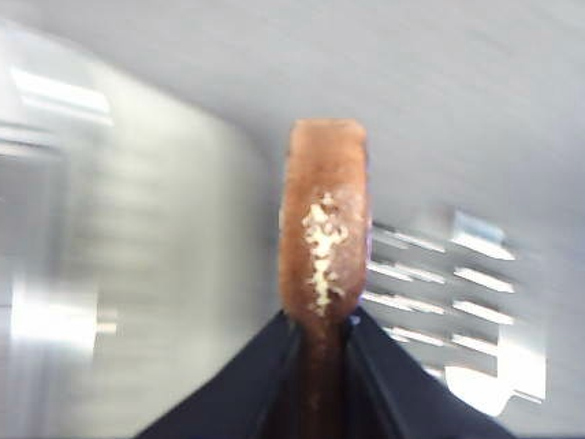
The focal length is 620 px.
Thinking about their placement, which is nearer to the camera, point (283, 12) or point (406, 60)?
point (406, 60)

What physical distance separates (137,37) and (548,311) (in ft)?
1.150

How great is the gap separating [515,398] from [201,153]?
0.229m

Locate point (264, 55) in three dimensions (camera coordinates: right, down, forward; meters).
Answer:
(-0.020, -0.117, 0.437)

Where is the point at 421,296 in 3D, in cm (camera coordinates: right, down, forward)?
(8.1, 4.8, 38.6)

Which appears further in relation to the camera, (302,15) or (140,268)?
(302,15)

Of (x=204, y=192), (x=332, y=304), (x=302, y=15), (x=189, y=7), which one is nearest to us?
(x=332, y=304)

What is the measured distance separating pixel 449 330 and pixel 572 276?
7.8cm

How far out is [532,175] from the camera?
0.365m

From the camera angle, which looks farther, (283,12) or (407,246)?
(283,12)

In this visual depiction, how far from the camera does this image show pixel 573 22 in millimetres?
361

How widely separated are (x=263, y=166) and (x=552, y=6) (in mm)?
209

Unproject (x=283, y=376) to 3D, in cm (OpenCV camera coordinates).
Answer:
(-0.1, 2.5, 10.0)

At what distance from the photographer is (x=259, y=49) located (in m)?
0.439

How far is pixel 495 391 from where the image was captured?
1.203ft

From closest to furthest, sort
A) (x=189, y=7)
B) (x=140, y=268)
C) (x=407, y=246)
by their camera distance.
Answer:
1. (x=140, y=268)
2. (x=407, y=246)
3. (x=189, y=7)

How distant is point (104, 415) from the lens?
0.275 metres

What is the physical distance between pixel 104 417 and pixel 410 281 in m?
0.198

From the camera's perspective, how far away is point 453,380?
1.234 ft

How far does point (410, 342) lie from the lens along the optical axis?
1.272 ft

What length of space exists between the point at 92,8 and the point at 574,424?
44.8cm

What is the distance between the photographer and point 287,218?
0.381 feet

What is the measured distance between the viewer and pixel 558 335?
1.166 ft
